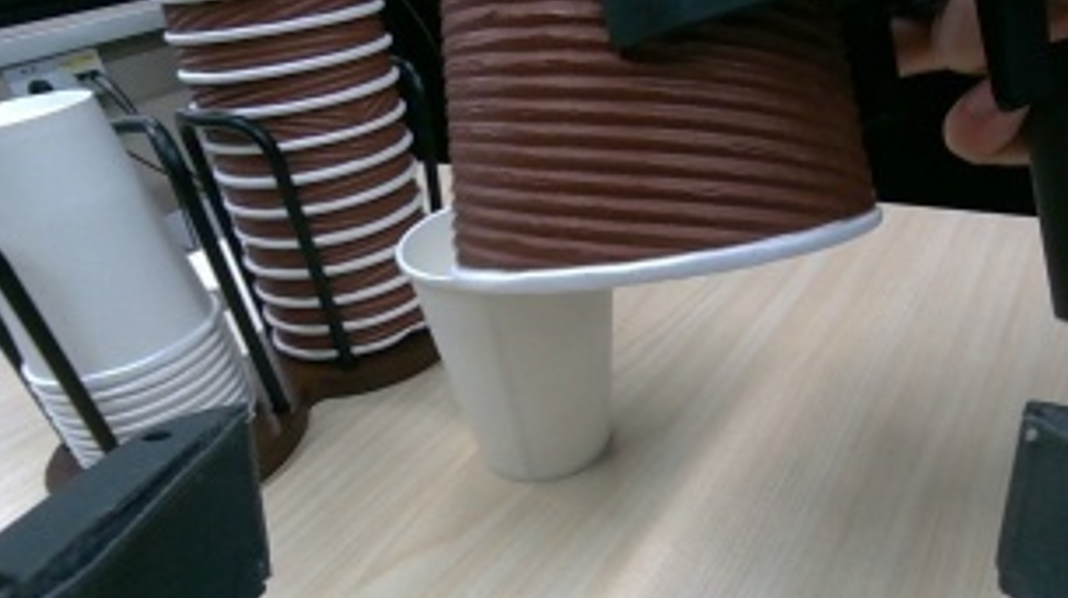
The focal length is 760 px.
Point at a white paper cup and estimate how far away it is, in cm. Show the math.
Location: (523, 344)
Edge pixels: (446, 367), (611, 299)
Size in pixels = √((611 - 446)² + (367 - 299)²) = 178 px
Actual size ≈ 6.1 cm
Distance = focal length × actual size / size in pixels = 760 × 6.1 / 178 = 26.0 cm
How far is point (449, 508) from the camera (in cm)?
28.0
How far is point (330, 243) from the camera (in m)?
0.320
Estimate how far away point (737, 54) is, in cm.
12.3
